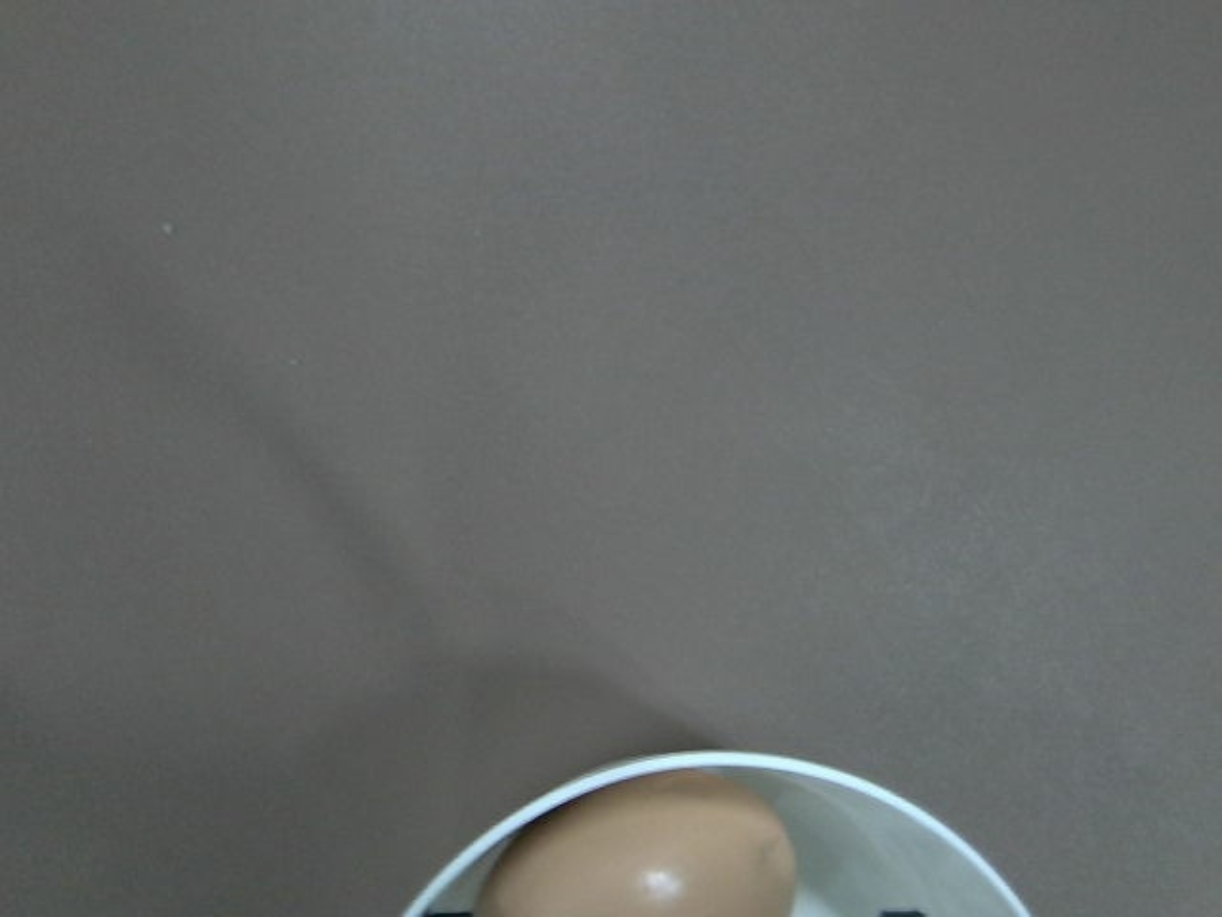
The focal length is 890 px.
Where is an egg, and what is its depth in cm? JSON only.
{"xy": [676, 841], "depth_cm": 14.5}
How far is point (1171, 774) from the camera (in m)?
0.209
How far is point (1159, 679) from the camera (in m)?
0.207
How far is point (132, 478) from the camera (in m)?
0.163
